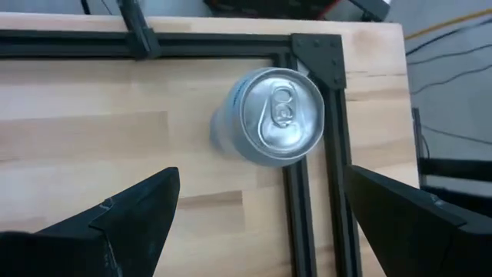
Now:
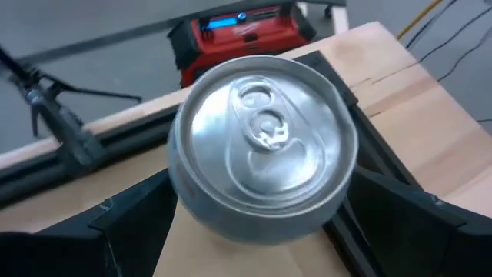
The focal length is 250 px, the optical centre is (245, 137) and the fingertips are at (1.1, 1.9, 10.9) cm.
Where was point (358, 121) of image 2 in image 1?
[338, 101]
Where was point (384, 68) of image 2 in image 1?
[380, 68]
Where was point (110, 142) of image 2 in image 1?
[164, 43]
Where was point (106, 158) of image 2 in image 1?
[159, 53]
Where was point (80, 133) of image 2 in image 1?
[145, 23]
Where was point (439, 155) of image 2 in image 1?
[376, 144]
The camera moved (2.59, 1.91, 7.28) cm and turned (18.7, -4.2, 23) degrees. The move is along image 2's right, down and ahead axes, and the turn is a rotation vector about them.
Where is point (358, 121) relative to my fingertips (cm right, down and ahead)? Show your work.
Match in image 1: (338, 101)
Lens distortion: small
Without the rotation = (338, 101) rotated by (-18.7, 4.2, -23) degrees = (352, 143)
Disparity in y = 143 − 121 = 22 px
Pixels from centre = 143 − 137 = 6 px
Depth = (focal length × move down − pixels from centre × move ahead) ÷ disparity = (250 × 1.91 − 6 × 7.28) ÷ 22 = (477.5 − 43.68) ÷ 22 = 433.82 ÷ 22 = 19.7 cm
Right of the camera = (x − centre x) × depth ÷ focal length = (358 − 245) × 19.7 ÷ 250 = 8.9 cm
Down from the camera = (y − centre y) × depth ÷ focal length = (121 − 137) × 19.7 ÷ 250 = -1.3 cm
Offset = (right, down, depth) − fingertips = (8.9, -1.3, 19.7) − (1.1, 1.9, 10.9) = (7.8, -3.2, 8.8) cm
Between the fingers? no
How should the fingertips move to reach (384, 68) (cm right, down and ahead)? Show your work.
Match in image 1: (380, 68)
Lens distortion: small
Without the rotation = (380, 68) rotated by (-18.7, 4.2, -23) degrees = (373, 99)
Disparity in y = 99 − 68 = 31 px
Pixels from centre = 99 − 137 = -38 px
Depth = (focal length × move down − pixels from centre × move ahead) ÷ disparity = (250 × 1.91 − (-38) × 7.28) ÷ 31 = (477.5 − (-276.64)) ÷ 31 = 754.14 ÷ 31 = 24.3 cm
Right of the camera = (x − centre x) × depth ÷ focal length = (384 − 245) × 24.3 ÷ 250 = 13.5 cm
Down from the camera = (y − centre y) × depth ÷ focal length = (68 − 137) × 24.3 ÷ 250 = -6.7 cm
Offset = (right, down, depth) − fingertips = (13.5, -6.7, 24.3) − (1.1, 1.9, 10.9) = (12.4, -8.6, 13.4) cm
Between the fingers? no
